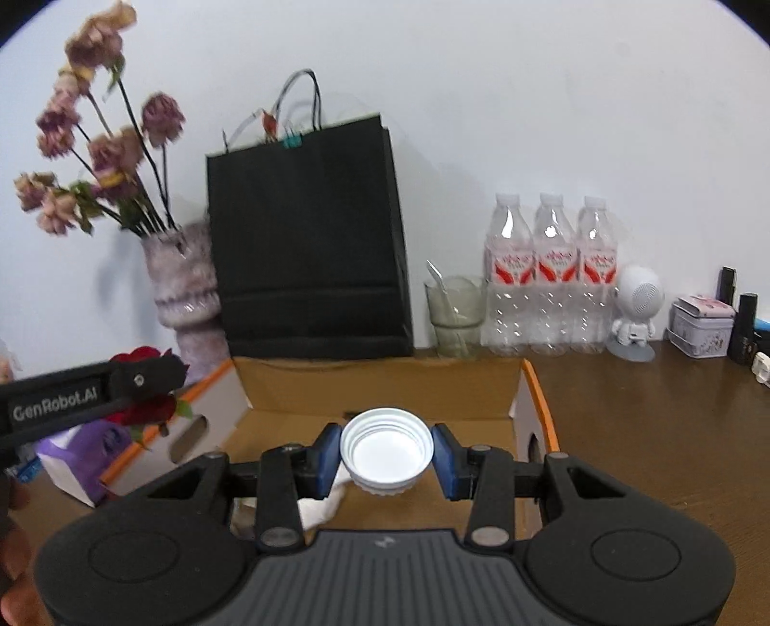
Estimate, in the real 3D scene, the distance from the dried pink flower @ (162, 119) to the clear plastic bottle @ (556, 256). approx. 52 cm
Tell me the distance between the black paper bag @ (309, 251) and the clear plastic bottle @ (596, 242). approx. 38 cm
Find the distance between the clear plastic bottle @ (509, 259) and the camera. approx. 43 cm
